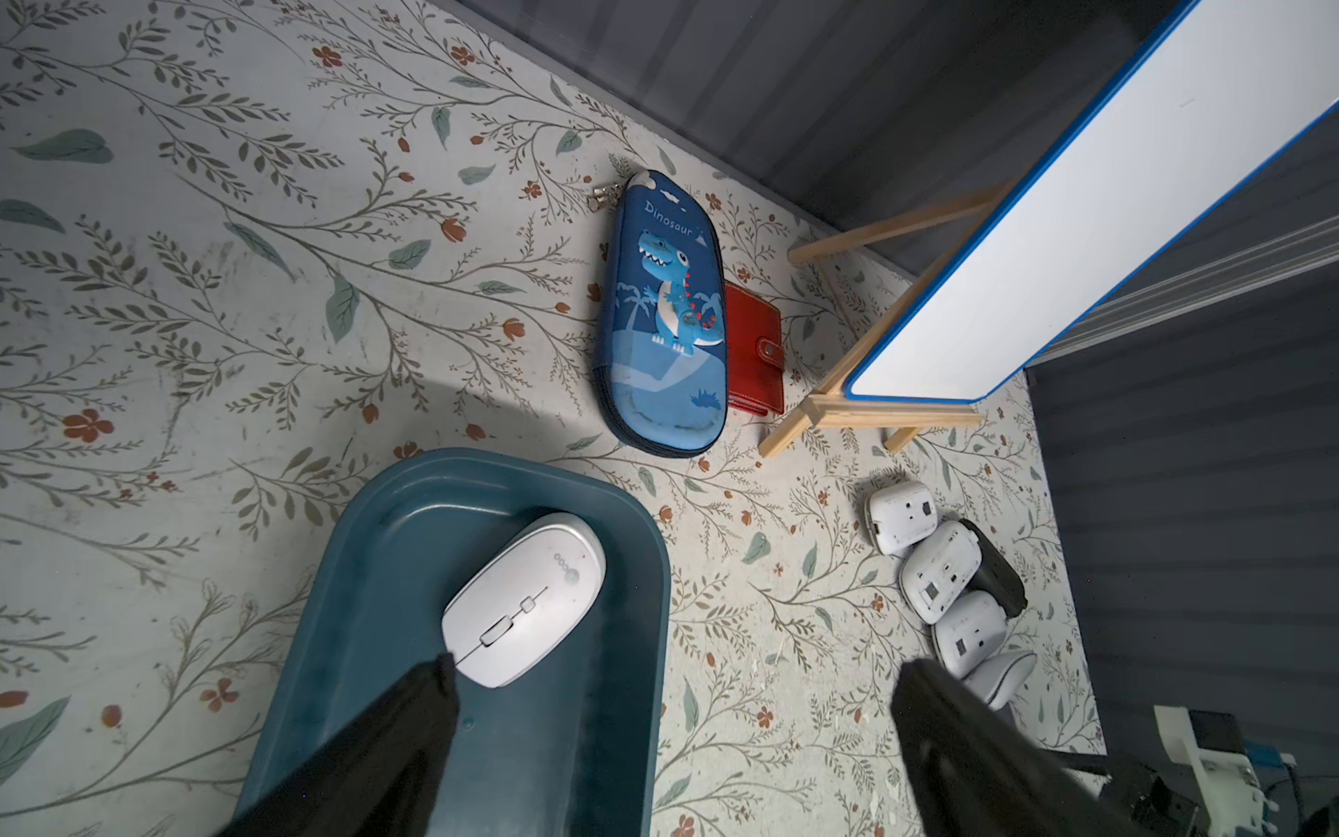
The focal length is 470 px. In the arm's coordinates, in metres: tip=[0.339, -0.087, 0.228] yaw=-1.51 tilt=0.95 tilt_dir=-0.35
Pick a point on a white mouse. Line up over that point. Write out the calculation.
White mouse: at (524, 600)
Spot straight below the gripper: (493, 641)
Gap right in the image ≈ 0.013 m
Gap up in the image ≈ 0.019 m
Image right, in the arm's axes = (cos(yaw), sin(yaw)) = (cos(-1.51), sin(-1.51)) = (0.061, -0.998)
Image up, in the arm's axes = (-sin(yaw), cos(yaw)) = (0.998, 0.061)
Move = gap right × image right + gap up × image up = 0.013 × (0.061, -0.998) + 0.019 × (0.998, 0.061) = (0.020, -0.012) m
Goal = tip + move = (0.339, -0.087) + (0.020, -0.012) = (0.359, -0.099) m
Length of the move = √(0.020² + (-0.012)²) = 0.023 m
Lined up to begin with (within 0.02 m)? 0.023 ≥ 0.02, so no
